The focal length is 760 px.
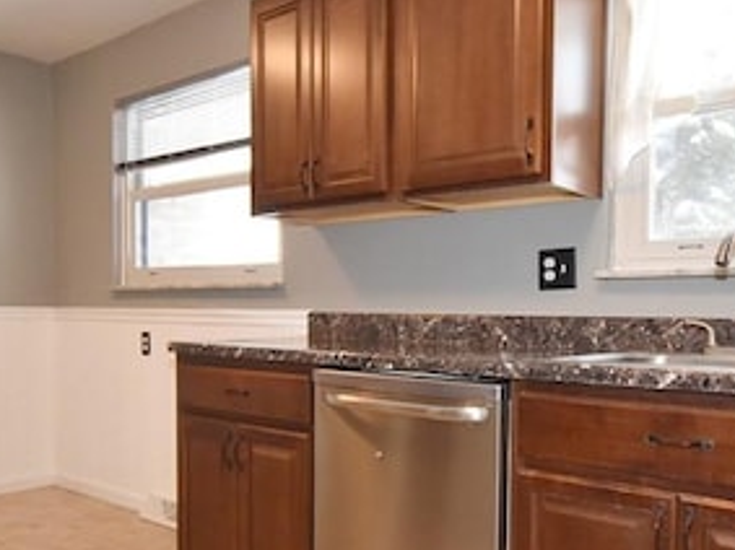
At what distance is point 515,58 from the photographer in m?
2.03

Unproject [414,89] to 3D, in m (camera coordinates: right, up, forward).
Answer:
(0.15, 0.53, 2.26)

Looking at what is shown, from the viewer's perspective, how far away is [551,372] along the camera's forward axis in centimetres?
159

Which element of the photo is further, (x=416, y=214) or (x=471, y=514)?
(x=416, y=214)

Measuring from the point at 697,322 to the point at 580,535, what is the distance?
70 centimetres

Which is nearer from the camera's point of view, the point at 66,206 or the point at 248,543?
the point at 248,543

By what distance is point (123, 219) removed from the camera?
416cm

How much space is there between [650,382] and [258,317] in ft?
6.94

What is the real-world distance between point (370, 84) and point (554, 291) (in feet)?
2.76

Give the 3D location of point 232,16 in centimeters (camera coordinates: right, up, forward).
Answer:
(-57, 112, 354)

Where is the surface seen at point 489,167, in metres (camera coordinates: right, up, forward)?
(0.34, 0.29, 2.06)

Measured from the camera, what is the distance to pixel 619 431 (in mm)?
1479

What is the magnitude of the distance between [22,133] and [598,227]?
3539 millimetres

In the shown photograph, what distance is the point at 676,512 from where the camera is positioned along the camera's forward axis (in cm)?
139

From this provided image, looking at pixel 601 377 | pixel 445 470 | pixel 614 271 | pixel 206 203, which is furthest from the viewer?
pixel 206 203

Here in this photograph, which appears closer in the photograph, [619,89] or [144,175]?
[619,89]

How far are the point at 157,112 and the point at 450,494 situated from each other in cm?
293

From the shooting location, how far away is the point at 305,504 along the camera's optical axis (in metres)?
2.14

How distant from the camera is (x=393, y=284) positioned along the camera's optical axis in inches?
108

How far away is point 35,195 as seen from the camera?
4.56 meters

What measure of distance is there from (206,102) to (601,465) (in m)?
2.86

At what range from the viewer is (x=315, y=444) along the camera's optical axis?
2.11m

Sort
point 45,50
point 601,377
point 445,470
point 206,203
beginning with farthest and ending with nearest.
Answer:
1. point 45,50
2. point 206,203
3. point 445,470
4. point 601,377
